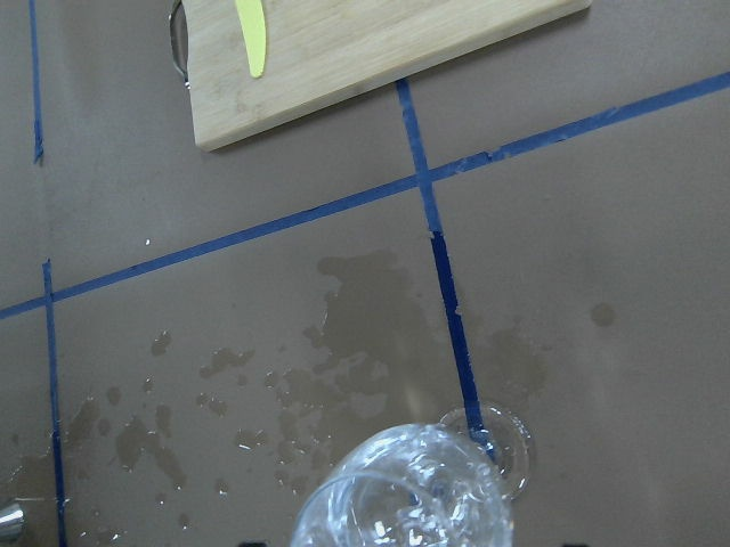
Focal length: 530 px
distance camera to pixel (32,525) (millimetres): 502
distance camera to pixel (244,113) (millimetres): 446
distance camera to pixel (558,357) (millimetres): 346
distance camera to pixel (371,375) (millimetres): 393
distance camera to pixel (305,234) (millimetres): 429
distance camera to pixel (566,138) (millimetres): 361
